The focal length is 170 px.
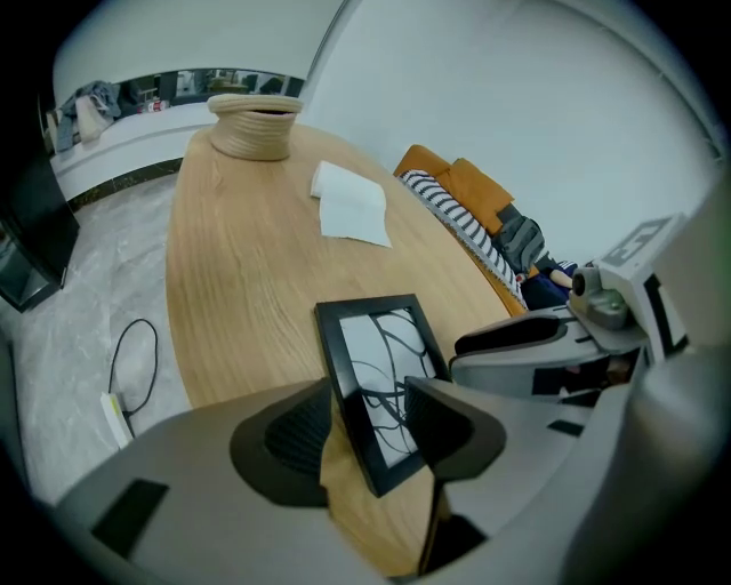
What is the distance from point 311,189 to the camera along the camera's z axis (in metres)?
0.225

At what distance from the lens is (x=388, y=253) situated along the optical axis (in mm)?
225

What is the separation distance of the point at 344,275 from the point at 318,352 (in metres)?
0.080

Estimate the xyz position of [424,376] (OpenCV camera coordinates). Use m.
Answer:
(0.054, 0.074, 0.144)

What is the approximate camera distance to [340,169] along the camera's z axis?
0.221 metres

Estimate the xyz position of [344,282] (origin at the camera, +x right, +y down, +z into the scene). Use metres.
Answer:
(-0.020, -0.012, 0.168)

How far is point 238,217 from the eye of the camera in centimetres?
14.9

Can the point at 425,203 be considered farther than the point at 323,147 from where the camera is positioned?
Yes

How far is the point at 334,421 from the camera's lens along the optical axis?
10.2cm

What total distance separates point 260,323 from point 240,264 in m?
0.058

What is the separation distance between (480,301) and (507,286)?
2.253ft

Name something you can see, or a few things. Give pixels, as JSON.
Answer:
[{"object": "woven basket", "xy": [257, 122]}]

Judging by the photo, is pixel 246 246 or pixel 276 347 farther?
pixel 246 246

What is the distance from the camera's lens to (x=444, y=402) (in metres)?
0.061

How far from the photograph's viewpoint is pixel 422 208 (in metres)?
0.382

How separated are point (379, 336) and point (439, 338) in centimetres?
8.5

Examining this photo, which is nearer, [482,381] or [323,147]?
[482,381]

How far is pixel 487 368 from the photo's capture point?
94 mm
